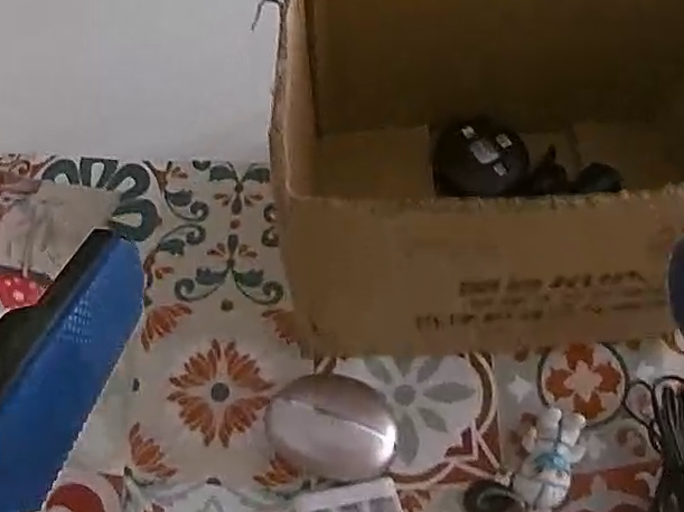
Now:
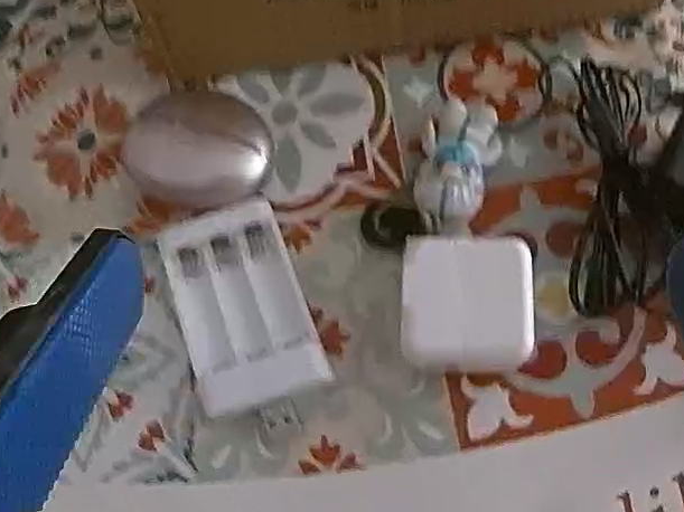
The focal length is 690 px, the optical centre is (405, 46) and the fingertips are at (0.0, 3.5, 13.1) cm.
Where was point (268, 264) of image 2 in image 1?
out of view
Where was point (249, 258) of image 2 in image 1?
out of view
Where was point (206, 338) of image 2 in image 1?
out of view
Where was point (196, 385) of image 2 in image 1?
out of view
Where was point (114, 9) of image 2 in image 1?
[244, 261]
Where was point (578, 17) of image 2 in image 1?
[659, 331]
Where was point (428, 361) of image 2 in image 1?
out of view
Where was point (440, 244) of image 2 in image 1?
out of view
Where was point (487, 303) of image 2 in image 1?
out of view
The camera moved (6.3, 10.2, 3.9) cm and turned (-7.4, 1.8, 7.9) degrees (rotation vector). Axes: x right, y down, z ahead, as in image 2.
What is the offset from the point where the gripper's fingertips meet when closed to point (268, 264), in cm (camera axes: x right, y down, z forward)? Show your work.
Same point in image 1: out of view, so can't triangulate
Depth ≈ 24.8 cm
Right of the camera ≈ -5.2 cm
Down from the camera ≈ 8.2 cm
From the fingertips = (right, down, depth) - fingertips = (-5.2, 8.2, 24.8) - (0.0, 3.5, 13.1) = (-5.2, 4.7, 11.7) cm
Between the fingers? no
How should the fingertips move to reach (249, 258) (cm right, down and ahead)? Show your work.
Same point in image 1: out of view, so can't triangulate
Depth ≈ 24.8 cm
Right of the camera ≈ -5.9 cm
Down from the camera ≈ 8.0 cm
From the fingertips = (right, down, depth) - fingertips = (-5.9, 8.0, 24.8) - (0.0, 3.5, 13.1) = (-5.9, 4.5, 11.7) cm
Between the fingers? no
